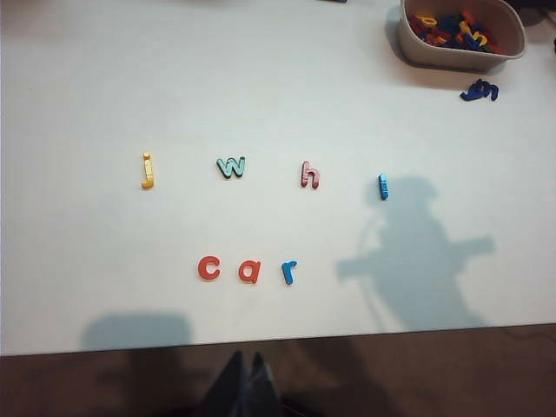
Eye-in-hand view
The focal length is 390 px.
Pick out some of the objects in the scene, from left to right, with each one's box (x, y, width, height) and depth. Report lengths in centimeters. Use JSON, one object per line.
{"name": "colorful plastic letter", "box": [142, 152, 12, 37], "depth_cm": 42.5}
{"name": "colorful plastic letter", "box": [198, 256, 22, 25], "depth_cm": 40.6}
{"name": "colorful plastic letter", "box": [216, 156, 29, 23], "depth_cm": 45.2}
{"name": "colorful plastic letter", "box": [238, 260, 23, 24], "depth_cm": 41.9}
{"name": "colorful plastic letter", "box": [281, 261, 16, 24], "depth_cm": 42.6}
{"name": "colorful plastic letter", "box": [301, 161, 19, 28], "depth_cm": 46.9}
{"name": "colorful plastic letter", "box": [378, 174, 11, 27], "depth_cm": 48.0}
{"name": "beige plastic container", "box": [398, 0, 128, 71], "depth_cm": 58.4}
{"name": "colorful plastic letter", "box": [416, 15, 21, 13], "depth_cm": 58.2}
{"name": "colorful plastic letter", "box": [460, 79, 26, 22], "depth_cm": 56.6}
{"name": "colorful plastic letter", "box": [461, 10, 15, 15], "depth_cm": 58.3}
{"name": "colorful plastic letter", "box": [463, 33, 17, 17], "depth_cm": 57.1}
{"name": "colorful plastic letter", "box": [476, 79, 16, 18], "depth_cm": 57.3}
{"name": "colorful plastic letter", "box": [490, 84, 9, 17], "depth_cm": 57.6}

